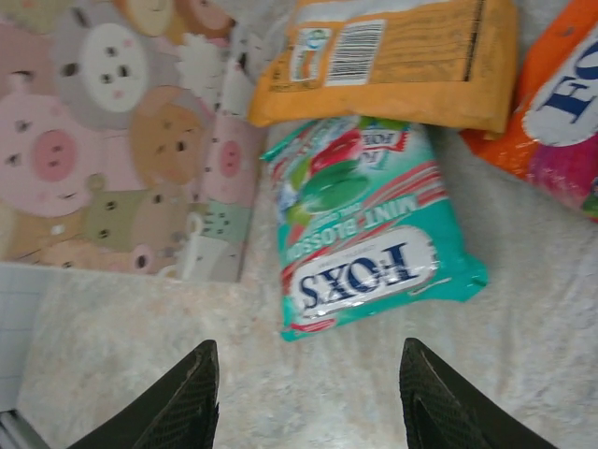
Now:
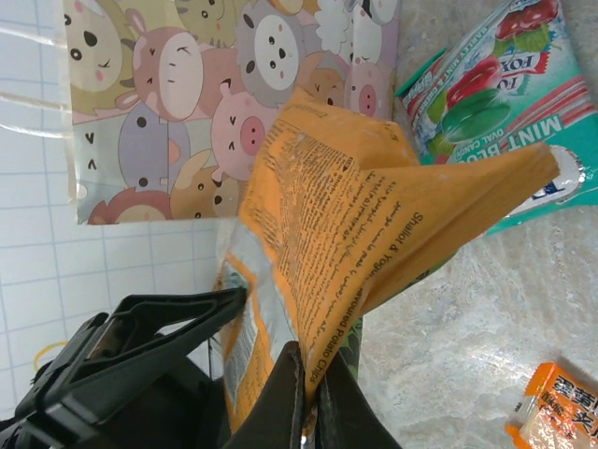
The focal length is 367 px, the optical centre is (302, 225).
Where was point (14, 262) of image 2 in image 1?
out of view
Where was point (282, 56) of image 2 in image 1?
[123, 75]
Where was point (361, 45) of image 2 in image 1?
[231, 99]
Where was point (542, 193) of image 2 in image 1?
[395, 277]
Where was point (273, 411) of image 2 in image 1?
on the gripper
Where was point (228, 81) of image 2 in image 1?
[27, 75]
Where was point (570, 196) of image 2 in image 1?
[423, 287]
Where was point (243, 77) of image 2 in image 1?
[55, 77]
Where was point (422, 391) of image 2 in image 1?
out of view
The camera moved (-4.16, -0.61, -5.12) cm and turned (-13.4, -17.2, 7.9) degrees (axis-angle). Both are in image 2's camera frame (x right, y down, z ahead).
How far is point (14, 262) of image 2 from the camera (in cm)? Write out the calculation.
Same point in image 1: out of view, so can't triangulate
Depth by eye ≈ 63.7 cm
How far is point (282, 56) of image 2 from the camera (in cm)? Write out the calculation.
Same point in image 1: (123, 75)
Lens distortion: small
With the camera's turn undone = (123, 75) rotated by (13.4, 17.2, -7.9) degrees = (208, 6)
Parallax in x = 208 − 282 = -74 px
Pixels from centre = 208 − 302 = -94 px
Depth = (focal length × move right − pixels from centre × move ahead) / parallax = (367 × (-4.16) − (-94) × (-5.12)) / (-74) = (-1526.72 − 481.28) / (-74) = -2008 / (-74) = 27.1 cm
